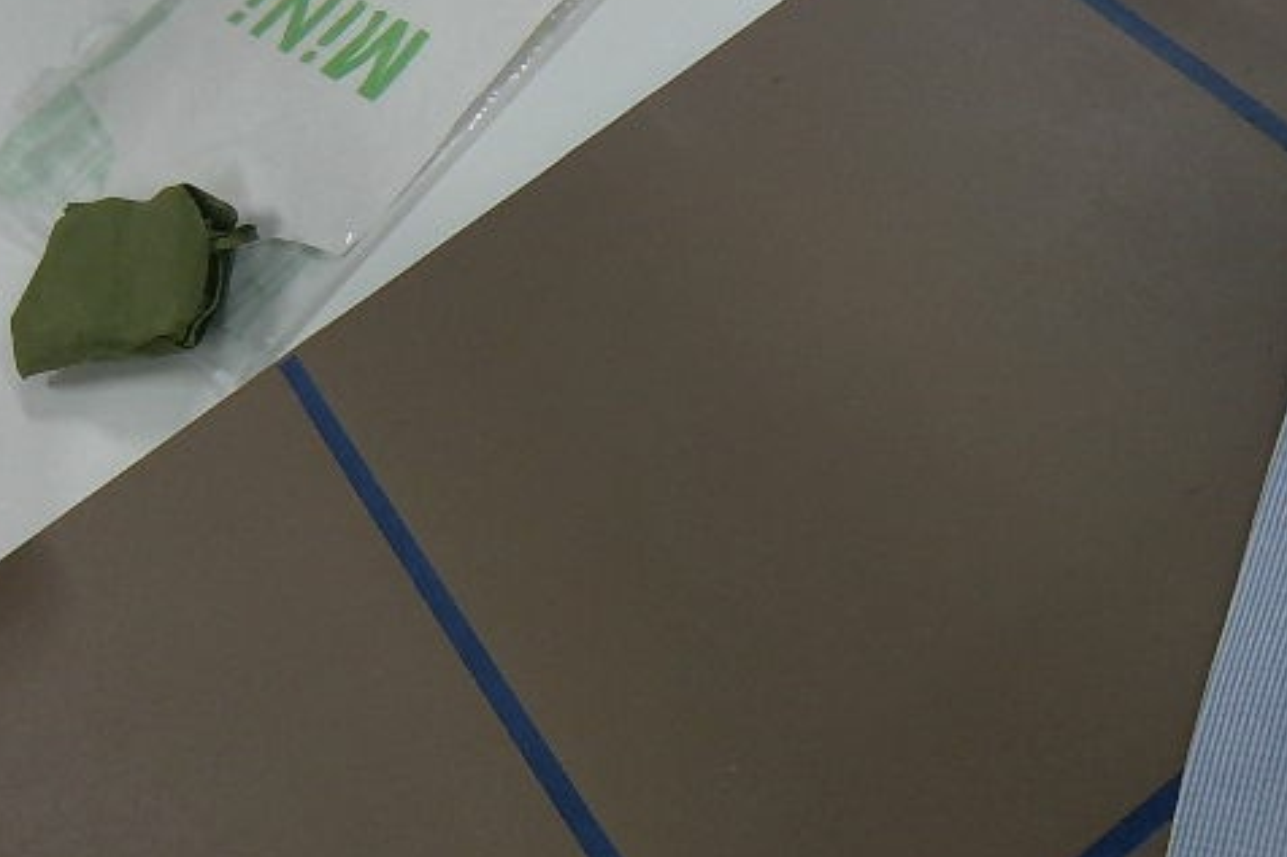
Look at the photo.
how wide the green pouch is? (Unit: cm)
12.6 cm

